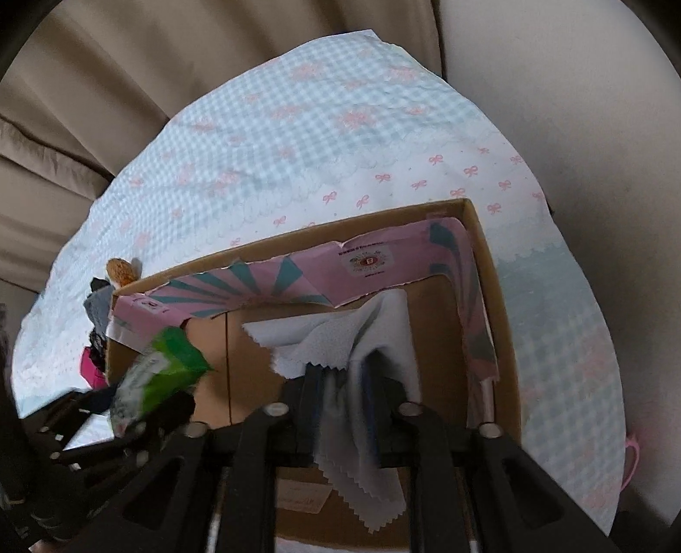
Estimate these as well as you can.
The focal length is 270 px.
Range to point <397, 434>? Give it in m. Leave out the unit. 0.067
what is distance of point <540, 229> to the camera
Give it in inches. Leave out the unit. 7.8
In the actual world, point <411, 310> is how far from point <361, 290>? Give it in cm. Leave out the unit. 4.2
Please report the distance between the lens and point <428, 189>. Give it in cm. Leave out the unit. 23.6
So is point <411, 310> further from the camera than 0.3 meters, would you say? no
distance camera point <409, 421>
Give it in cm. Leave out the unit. 6.8
